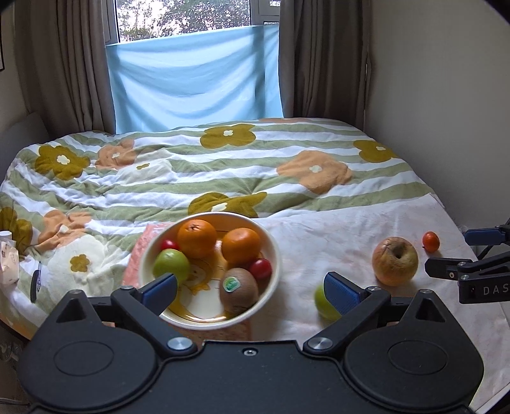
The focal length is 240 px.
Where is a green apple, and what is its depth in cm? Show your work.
Pixel: (171, 265)
Edges: (155, 259), (190, 274)
Size in the image = √((190 - 155)² + (274 - 259)²) = 38 px
True size ≈ 5.1 cm
Depth = focal length · true size / size in the image = 240 · 5.1 / 38 = 32.2 cm
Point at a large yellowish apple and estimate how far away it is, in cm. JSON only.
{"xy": [395, 260], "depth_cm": 27.7}
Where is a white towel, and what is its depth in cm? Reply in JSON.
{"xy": [319, 235], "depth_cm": 38.5}
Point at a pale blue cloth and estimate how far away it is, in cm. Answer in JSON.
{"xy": [194, 79], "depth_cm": 128.2}
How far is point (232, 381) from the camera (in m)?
0.049
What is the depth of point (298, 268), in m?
0.341
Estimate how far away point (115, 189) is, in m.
0.859
